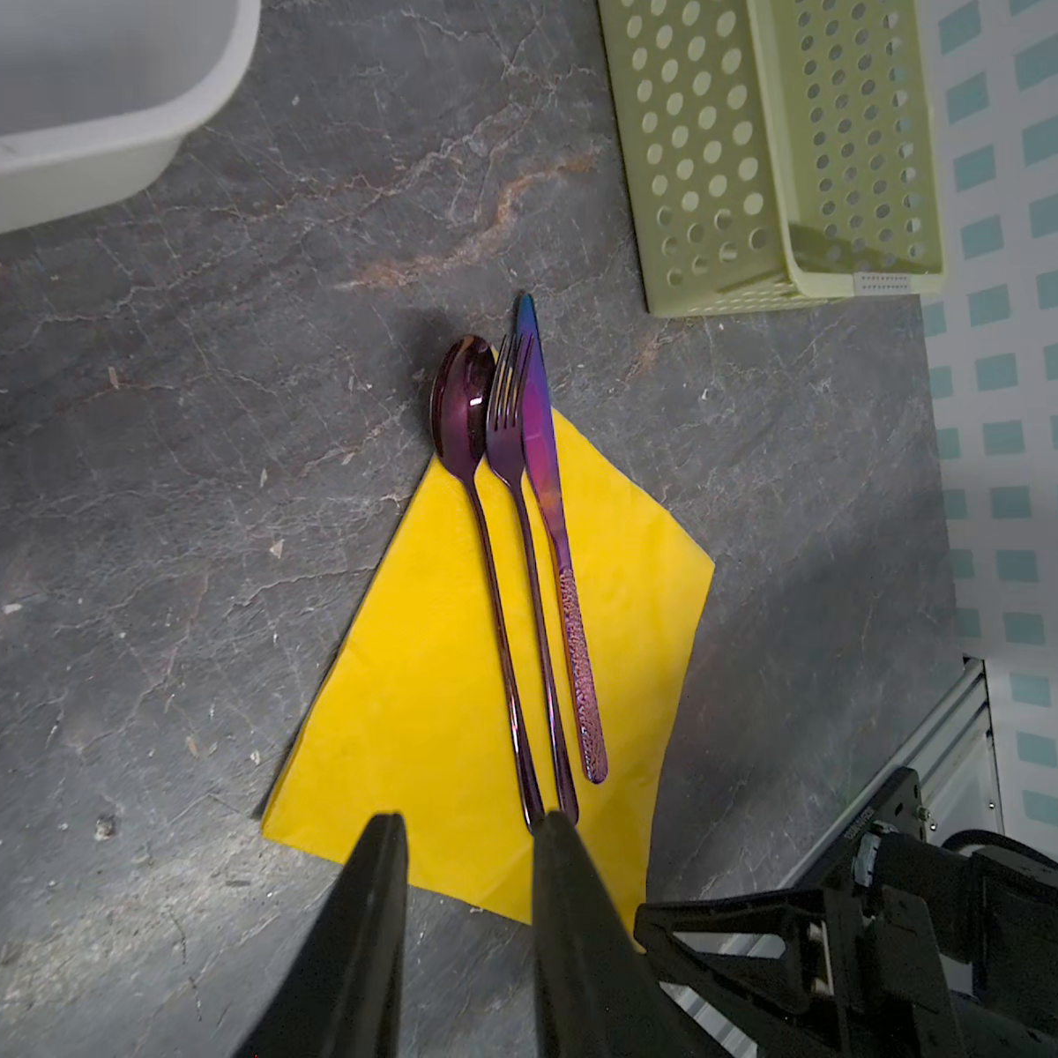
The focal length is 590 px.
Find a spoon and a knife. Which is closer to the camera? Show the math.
Spoon: pixel (470, 365), depth ≈ 23.4 cm
Knife: pixel (535, 402), depth ≈ 27.8 cm
Depths: 23.4 < 27.8
Answer: spoon
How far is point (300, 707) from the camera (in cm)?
21.5
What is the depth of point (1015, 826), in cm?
62.5
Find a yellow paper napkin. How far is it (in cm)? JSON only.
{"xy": [406, 733], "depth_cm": 23.6}
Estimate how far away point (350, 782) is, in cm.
22.2
